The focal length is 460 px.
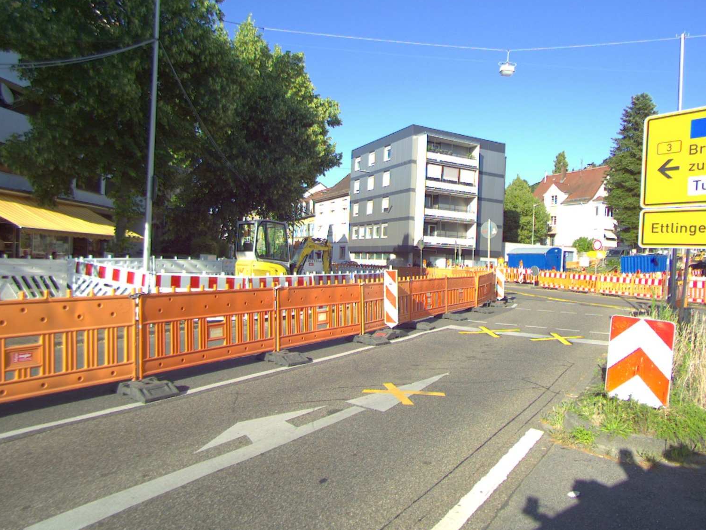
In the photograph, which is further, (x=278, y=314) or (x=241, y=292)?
(x=278, y=314)

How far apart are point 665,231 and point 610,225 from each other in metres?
69.0

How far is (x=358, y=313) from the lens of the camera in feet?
28.8

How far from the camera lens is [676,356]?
4.26 m

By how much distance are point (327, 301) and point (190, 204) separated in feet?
39.7

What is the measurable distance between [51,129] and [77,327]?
8.66m

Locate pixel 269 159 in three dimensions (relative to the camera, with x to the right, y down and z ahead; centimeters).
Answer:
(-313, -377, 1728)

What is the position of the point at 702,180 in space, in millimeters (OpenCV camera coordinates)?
(4423, -1034, 5849)

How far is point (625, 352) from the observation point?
4360 mm

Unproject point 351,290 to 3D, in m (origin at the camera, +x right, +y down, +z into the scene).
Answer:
(-0.04, 0.44, 8.54)

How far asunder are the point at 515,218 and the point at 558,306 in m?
54.1

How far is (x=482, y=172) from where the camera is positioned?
51.4 meters

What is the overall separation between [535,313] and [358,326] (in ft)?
21.5

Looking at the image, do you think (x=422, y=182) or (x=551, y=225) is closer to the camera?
(x=422, y=182)

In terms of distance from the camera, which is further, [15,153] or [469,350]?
[15,153]

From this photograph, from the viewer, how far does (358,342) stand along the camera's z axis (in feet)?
27.5

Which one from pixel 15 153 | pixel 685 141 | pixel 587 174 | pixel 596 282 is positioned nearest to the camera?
pixel 685 141

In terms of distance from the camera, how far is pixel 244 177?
17.1 meters

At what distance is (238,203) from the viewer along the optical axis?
1780cm

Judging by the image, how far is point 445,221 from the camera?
49.0 m

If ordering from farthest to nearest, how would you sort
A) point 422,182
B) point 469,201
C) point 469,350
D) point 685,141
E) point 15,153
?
point 469,201, point 422,182, point 15,153, point 469,350, point 685,141

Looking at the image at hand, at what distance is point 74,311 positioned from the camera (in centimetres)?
480

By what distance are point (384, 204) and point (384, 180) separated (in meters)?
2.49
